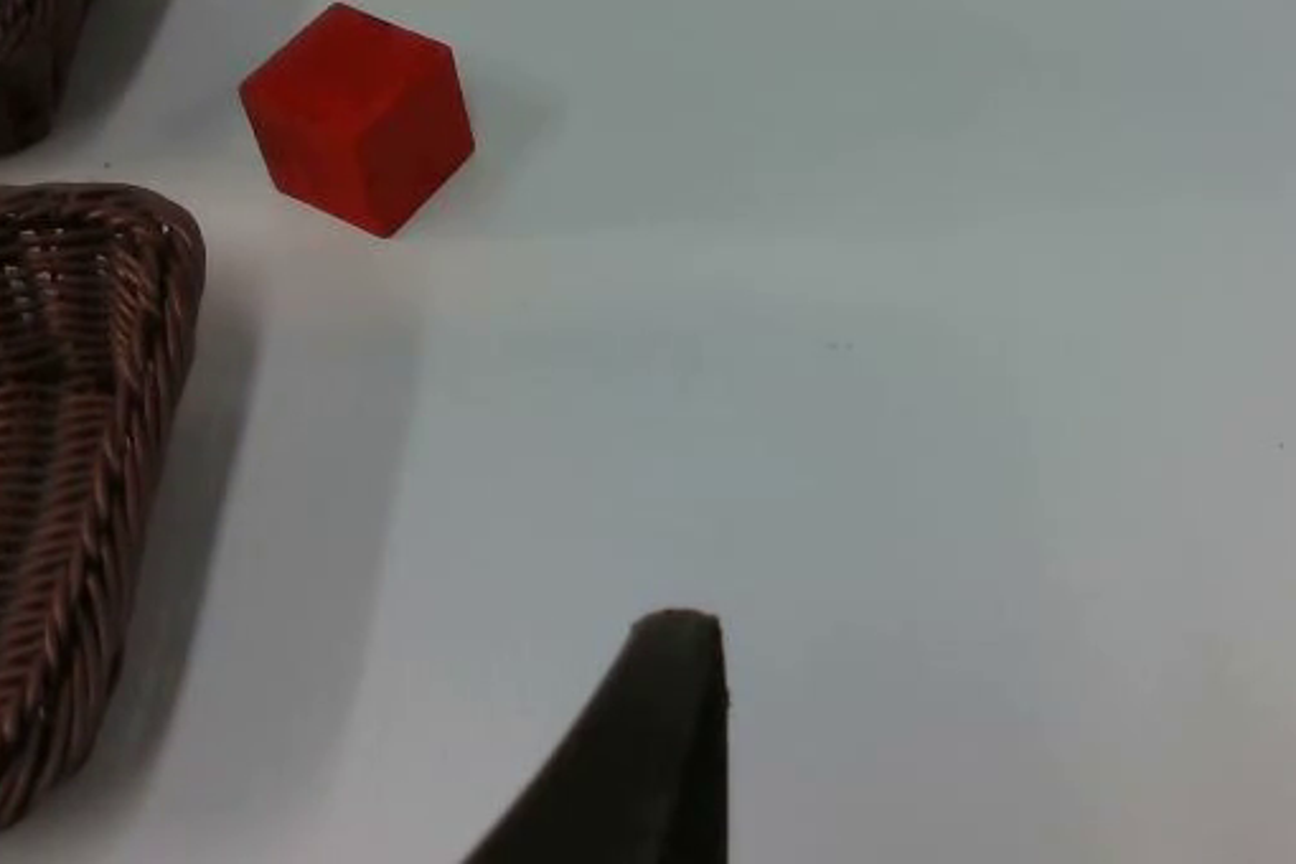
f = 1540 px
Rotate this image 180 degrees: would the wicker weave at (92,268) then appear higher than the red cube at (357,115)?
yes
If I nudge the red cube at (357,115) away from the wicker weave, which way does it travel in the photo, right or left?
right
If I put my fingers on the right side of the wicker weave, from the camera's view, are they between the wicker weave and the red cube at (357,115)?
yes
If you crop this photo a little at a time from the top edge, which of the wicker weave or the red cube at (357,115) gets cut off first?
the red cube
